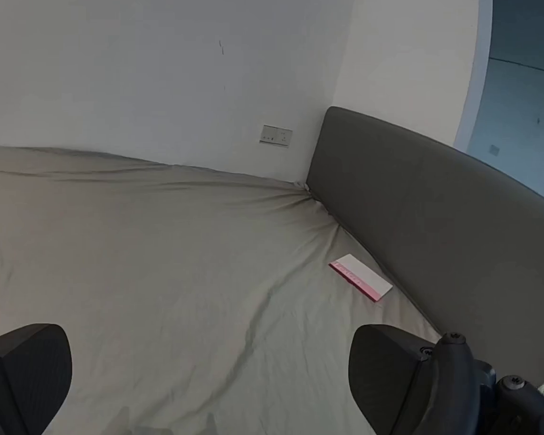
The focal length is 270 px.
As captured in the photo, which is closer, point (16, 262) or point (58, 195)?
point (16, 262)

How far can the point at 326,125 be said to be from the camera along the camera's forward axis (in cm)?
142.8

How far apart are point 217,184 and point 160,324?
0.845m

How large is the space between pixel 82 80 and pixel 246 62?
32.68 inches

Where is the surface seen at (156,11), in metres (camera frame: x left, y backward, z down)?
(0.489, -0.930, -0.976)

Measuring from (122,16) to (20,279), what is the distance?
1.205 m

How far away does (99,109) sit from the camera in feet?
3.484

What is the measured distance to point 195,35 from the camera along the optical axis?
1.056 m

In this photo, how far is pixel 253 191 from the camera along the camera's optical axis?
4.293ft

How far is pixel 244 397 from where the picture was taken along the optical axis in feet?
1.419

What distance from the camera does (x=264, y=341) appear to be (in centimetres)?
56.8

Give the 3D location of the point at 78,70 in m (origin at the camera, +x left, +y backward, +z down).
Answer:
(0.898, -0.928, -0.717)

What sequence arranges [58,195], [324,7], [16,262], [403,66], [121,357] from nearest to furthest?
1. [121,357]
2. [16,262]
3. [58,195]
4. [403,66]
5. [324,7]

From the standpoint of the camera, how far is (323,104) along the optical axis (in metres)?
1.455

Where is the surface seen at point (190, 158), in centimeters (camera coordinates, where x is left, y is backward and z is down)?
(42.7, -135.4, -31.5)

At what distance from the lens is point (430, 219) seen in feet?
2.700

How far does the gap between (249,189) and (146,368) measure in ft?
3.318

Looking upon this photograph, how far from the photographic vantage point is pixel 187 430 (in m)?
0.340

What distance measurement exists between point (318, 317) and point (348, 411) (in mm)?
267

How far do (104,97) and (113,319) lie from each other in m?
1.105

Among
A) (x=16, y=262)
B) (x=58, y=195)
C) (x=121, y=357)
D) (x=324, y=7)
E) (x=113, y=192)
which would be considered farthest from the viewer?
(x=324, y=7)

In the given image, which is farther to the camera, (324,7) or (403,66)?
(324,7)

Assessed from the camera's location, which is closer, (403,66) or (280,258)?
(280,258)
